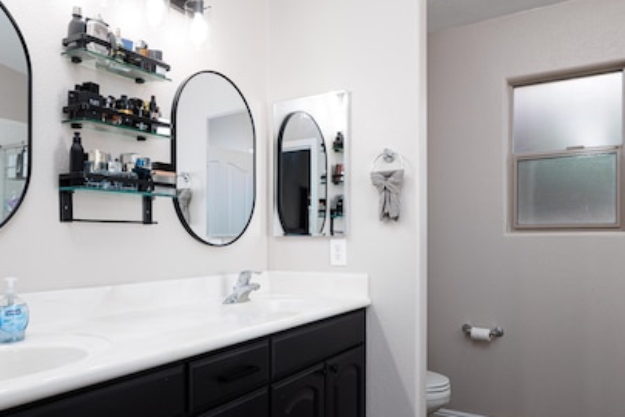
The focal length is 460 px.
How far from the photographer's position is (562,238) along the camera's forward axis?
8.71ft

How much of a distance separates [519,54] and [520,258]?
121cm

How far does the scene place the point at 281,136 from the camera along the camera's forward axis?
236 cm

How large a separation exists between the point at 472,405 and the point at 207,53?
250cm

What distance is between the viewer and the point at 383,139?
2.09 m

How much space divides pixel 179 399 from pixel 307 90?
1.62 meters

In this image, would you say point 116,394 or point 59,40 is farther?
point 59,40

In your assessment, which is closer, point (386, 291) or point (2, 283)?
point (2, 283)

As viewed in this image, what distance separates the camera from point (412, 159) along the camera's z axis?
2013 millimetres

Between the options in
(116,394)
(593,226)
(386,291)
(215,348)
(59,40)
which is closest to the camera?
(116,394)

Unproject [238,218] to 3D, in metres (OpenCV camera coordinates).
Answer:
(-0.35, 0.05, 2.17)

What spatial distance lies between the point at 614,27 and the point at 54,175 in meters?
2.82

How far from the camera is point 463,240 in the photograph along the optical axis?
2.93m

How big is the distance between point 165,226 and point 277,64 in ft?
3.53

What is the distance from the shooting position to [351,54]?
220cm

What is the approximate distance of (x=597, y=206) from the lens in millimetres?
2662

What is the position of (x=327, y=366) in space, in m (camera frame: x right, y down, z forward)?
(0.06, 0.60, 1.73)

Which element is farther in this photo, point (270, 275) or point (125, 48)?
point (270, 275)

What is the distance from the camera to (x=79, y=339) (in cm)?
121

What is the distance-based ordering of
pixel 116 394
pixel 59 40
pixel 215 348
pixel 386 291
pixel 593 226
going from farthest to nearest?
1. pixel 593 226
2. pixel 386 291
3. pixel 59 40
4. pixel 215 348
5. pixel 116 394

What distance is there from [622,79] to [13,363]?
308 centimetres

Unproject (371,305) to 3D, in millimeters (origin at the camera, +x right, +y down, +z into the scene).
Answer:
(262, 435, 2059)

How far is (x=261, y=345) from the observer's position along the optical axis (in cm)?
139
